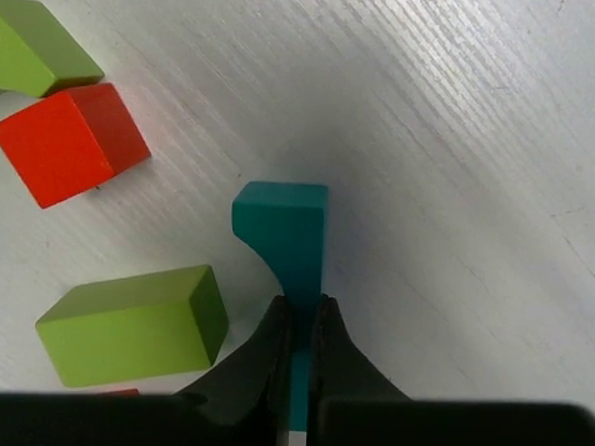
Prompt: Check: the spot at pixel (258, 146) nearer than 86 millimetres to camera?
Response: no

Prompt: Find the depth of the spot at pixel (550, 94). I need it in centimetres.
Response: Roughly 13.6 centimetres.

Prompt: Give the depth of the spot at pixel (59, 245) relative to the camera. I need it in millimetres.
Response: 168 millimetres from the camera.

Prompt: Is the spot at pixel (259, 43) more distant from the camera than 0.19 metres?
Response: no

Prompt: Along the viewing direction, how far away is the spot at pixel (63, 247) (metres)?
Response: I'd say 0.168 metres.

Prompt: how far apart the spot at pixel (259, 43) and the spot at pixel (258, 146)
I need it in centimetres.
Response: About 2.9 centimetres apart.

